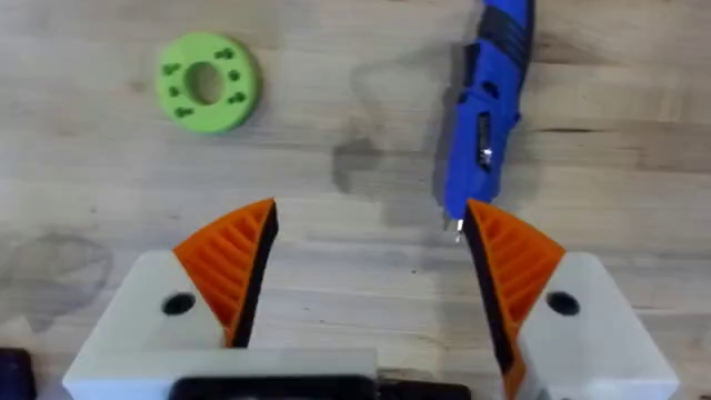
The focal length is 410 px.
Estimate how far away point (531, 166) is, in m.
0.397
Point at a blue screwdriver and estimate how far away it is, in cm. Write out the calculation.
Location: (488, 106)
Opposite edges: (457, 103), (518, 114)
Size in the image = √((518 - 457)² + (114 - 103)²) = 62 px
True size ≈ 5.4 cm
Distance from the camera = focal length · true size / size in the image = 410 · 5.4 / 62 = 35.7 cm
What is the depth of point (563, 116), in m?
0.386
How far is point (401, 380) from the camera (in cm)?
45.4
